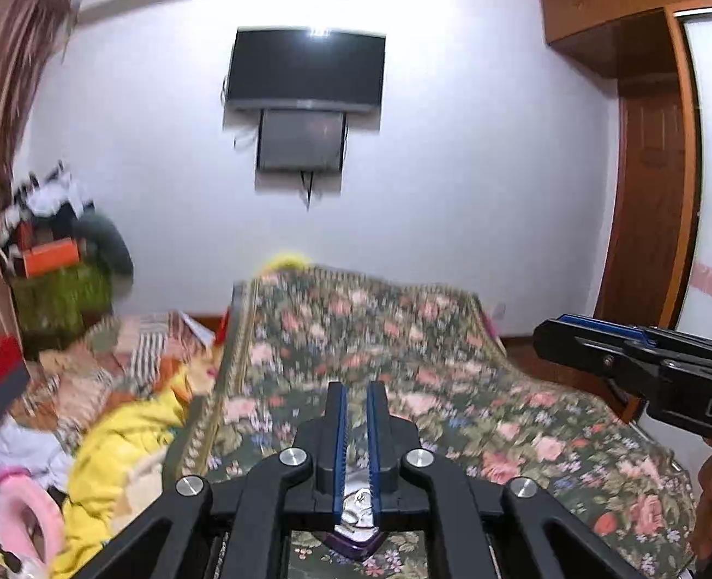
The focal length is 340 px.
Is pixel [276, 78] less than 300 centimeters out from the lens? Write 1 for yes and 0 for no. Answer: 1
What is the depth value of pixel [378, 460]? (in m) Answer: 0.076 meters.
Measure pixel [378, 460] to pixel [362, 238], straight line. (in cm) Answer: 164.1 centimeters.
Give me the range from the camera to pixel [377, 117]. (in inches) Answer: 59.4 inches.
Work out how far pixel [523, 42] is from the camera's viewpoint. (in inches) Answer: 57.2 inches.
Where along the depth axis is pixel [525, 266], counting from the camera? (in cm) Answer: 189.5 centimeters.
